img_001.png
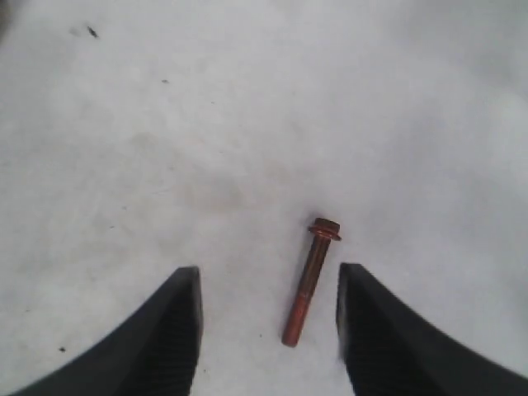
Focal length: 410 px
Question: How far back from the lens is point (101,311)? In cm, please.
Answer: Roughly 21.6 cm.

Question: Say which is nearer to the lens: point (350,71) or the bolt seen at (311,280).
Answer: The bolt seen at (311,280).

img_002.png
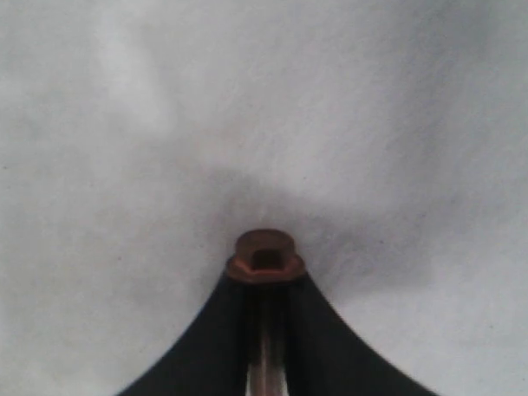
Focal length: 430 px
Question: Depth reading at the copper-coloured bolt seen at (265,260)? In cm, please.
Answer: Roughly 11.0 cm.

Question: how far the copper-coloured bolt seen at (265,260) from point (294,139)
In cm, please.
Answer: Roughly 3.4 cm.

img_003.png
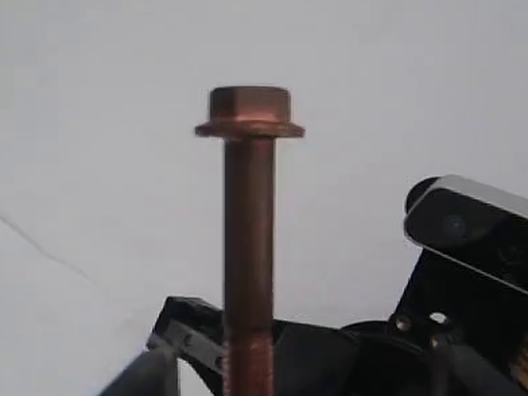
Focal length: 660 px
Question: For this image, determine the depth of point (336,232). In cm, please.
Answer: Roughly 68.9 cm.

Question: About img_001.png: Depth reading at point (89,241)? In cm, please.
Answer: Roughly 22.2 cm.

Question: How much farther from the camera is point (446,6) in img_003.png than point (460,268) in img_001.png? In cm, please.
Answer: 32.7 cm.

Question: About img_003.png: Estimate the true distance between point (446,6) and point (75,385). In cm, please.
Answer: Roughly 48.2 cm.

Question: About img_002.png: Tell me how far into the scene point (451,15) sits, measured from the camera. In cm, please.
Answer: Roughly 11.4 cm.

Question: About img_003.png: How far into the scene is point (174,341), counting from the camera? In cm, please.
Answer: Roughly 19.7 cm.

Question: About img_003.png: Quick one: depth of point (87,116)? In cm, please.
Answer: Roughly 67.4 cm.

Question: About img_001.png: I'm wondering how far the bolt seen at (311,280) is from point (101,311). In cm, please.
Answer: Roughly 11.8 cm.

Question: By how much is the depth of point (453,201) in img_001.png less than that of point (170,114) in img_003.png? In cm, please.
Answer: 37.4 cm.

